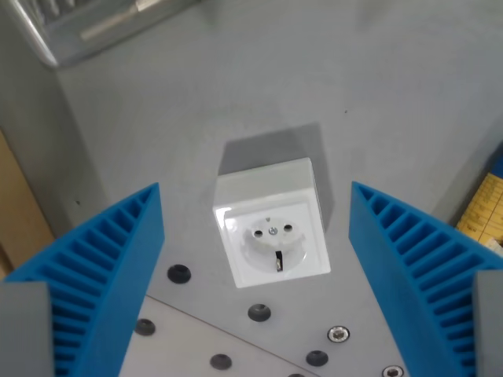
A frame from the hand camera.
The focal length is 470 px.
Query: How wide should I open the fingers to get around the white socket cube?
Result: 6.0 cm
